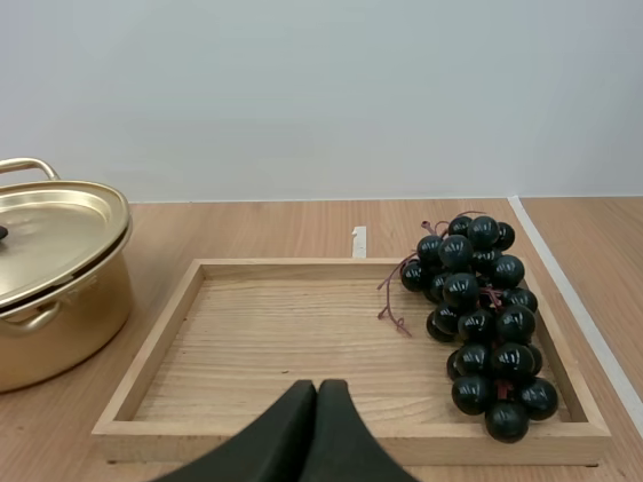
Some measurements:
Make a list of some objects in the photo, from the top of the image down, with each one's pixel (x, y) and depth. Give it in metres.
1. black grape bunch: [463, 267]; 0.271 m
2. gold pot: [65, 291]; 0.250 m
3. wooden tray: [233, 336]; 0.301 m

